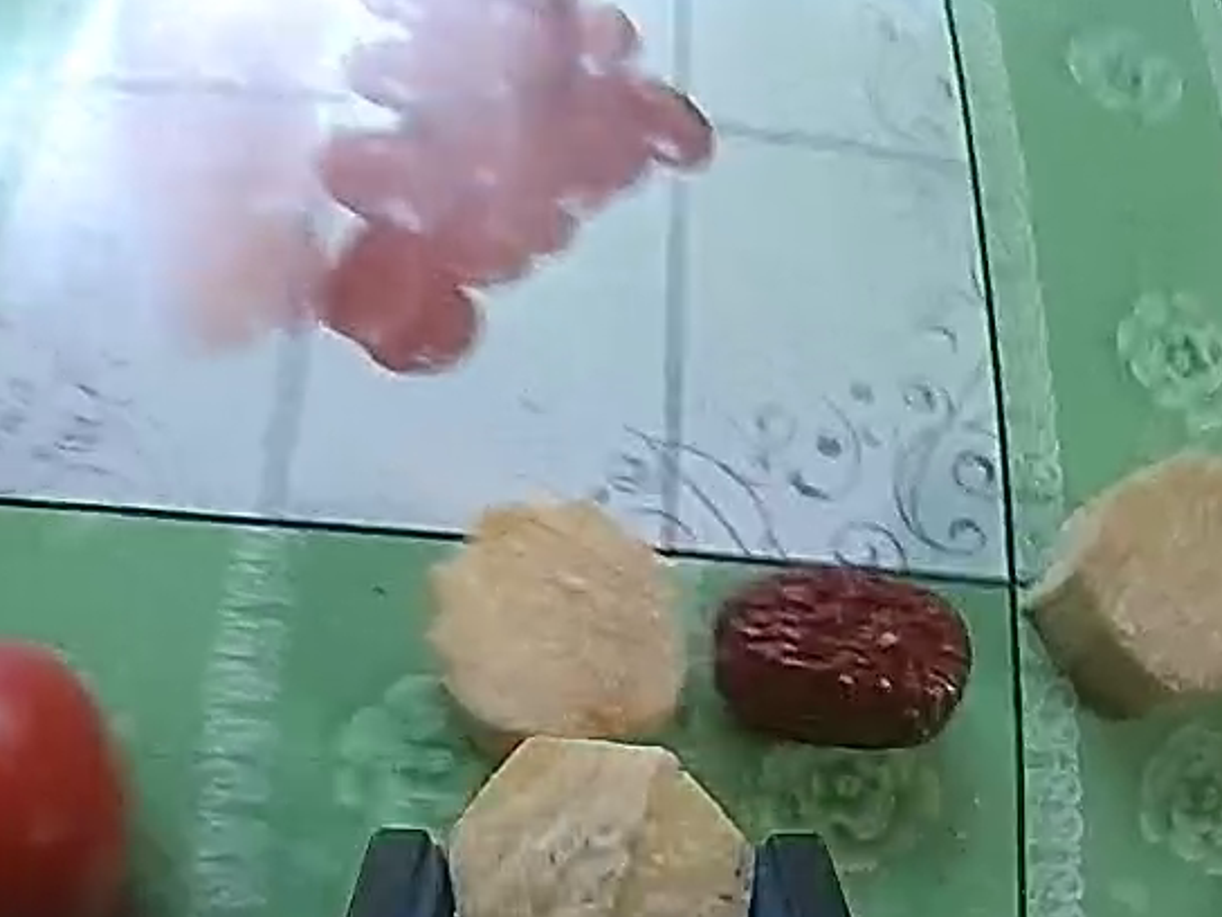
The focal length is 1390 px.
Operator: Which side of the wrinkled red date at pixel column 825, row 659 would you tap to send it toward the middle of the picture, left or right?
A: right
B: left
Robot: A
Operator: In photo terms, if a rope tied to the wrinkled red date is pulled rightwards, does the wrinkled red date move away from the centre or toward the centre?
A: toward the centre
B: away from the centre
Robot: B
